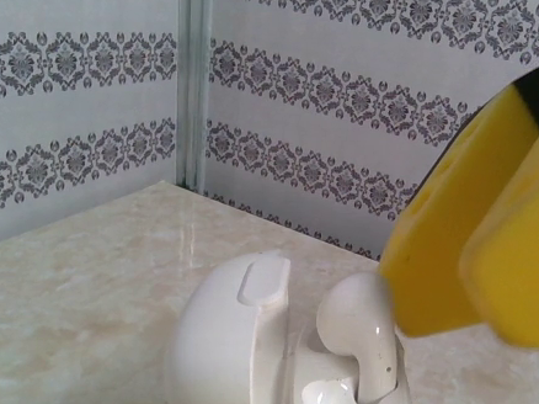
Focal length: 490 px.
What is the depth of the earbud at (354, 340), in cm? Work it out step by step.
Physical span ≈ 1.3 cm
Opposite edges: (325, 345), (395, 335)
Span in the image = √((395 − 325)² + (345 − 335)²) = 71 px
Distance from the camera = focal length × physical span / span in the image = 490 × 1.3 / 71 = 9.0 cm
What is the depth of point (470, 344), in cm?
58.8
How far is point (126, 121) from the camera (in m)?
0.73
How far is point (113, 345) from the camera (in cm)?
48.0
